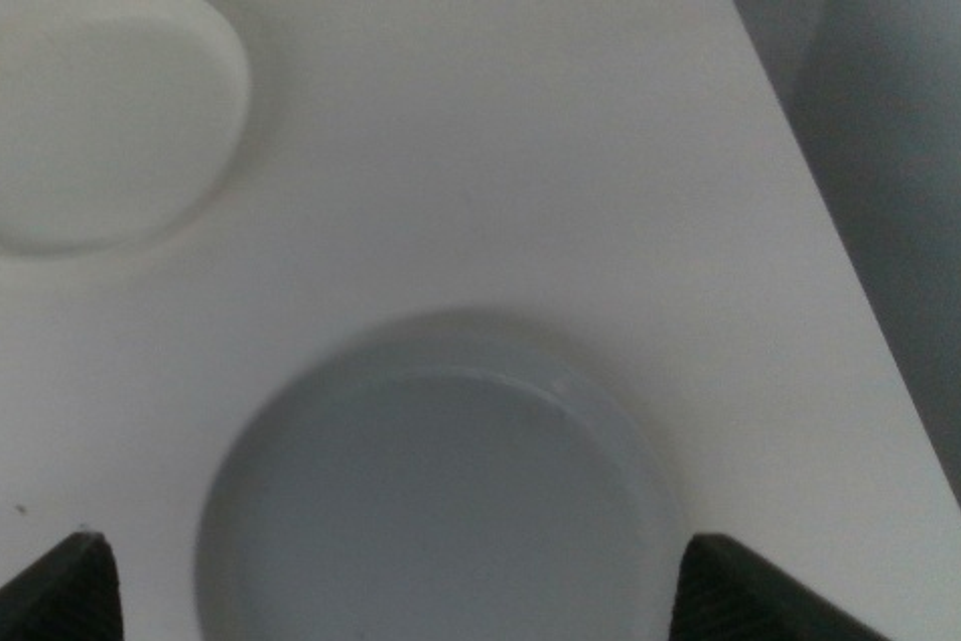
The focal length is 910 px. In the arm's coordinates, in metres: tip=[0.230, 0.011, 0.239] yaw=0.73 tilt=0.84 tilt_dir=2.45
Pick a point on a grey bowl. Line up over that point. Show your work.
Grey bowl: pixel (436, 545)
Spot straight below the gripper: below the image
Offset right in the image: about -0.008 m
Offset up in the image: about 0.074 m
Image right, in the arm's axes = (cos(yaw), sin(yaw)) = (cos(0.73), sin(0.73)) = (0.745, 0.667)
Image up, in the arm's axes = (-sin(yaw), cos(yaw)) = (-0.667, 0.745)
Move = offset right * image right + offset up * image up = -0.008 * (0.745, 0.667) + 0.074 * (-0.667, 0.745) = (-0.055, 0.050) m
Target = tip + move = (0.230, 0.011) + (-0.055, 0.050) = (0.175, 0.061) m
Distance to move = sqrt((-0.055)^2 + 0.050^2) = 0.074 m
Already lined up (within 0.02 m)? 0.074 >= 0.02, so no
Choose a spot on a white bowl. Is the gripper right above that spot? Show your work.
White bowl: pixel (83, 132)
Spot straight below the gripper: below the image
Offset right in the image: about -0.184 m
Offset up in the image: about 0.298 m
Image right, in the arm's axes = (cos(yaw), sin(yaw)) = (cos(0.73), sin(0.73)) = (0.745, 0.667)
Image up, in the arm's axes = (-sin(yaw), cos(yaw)) = (-0.667, 0.745)
Move = offset right * image right + offset up * image up = -0.184 * (0.745, 0.667) + 0.298 * (-0.667, 0.745) = (-0.336, 0.099) m
Target = tip + move = (0.230, 0.011) + (-0.336, 0.099) = (-0.106, 0.110) m
Distance to move = sqrt((-0.336)^2 + 0.099^2) = 0.350 m
Lined up (within 0.02 m)? 0.350 >= 0.02, so no
